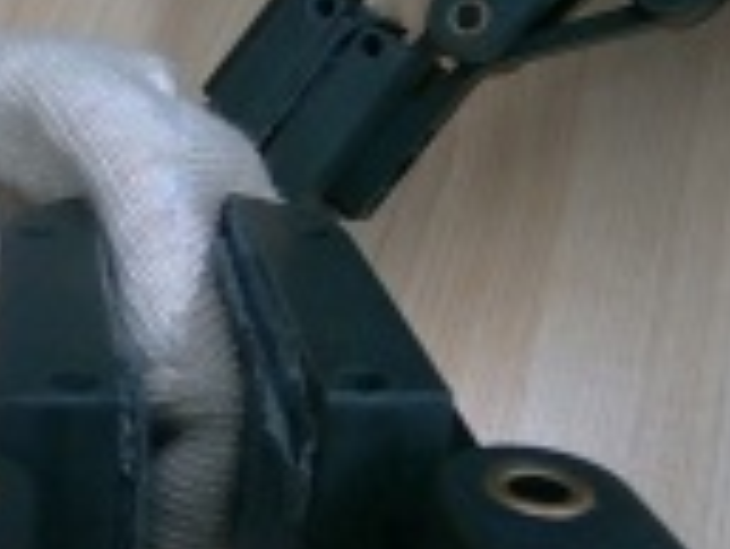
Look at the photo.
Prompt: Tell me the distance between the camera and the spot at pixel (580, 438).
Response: 19.7 cm from the camera.

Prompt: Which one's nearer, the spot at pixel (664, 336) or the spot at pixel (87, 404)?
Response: It's the spot at pixel (87, 404).

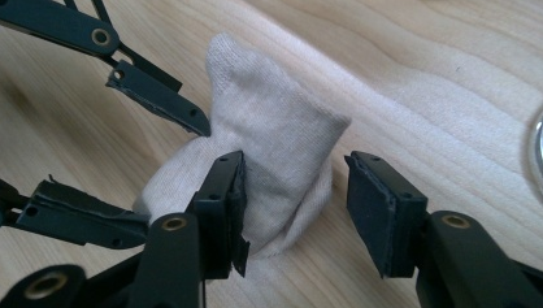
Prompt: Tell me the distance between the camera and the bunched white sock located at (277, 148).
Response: 8.0 cm from the camera.

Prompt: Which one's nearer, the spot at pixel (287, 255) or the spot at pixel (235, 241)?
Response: It's the spot at pixel (235, 241).

